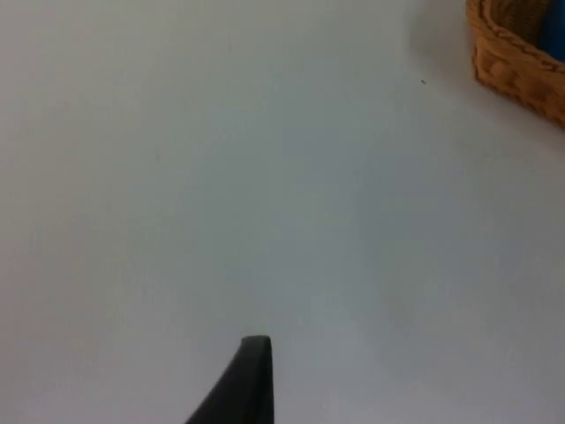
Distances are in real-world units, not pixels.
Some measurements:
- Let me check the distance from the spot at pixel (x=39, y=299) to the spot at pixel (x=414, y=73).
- 32 cm
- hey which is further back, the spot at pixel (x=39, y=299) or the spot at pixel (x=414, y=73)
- the spot at pixel (x=414, y=73)
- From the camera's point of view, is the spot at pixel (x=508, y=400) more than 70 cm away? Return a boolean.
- false
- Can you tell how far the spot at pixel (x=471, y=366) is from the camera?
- 36 cm
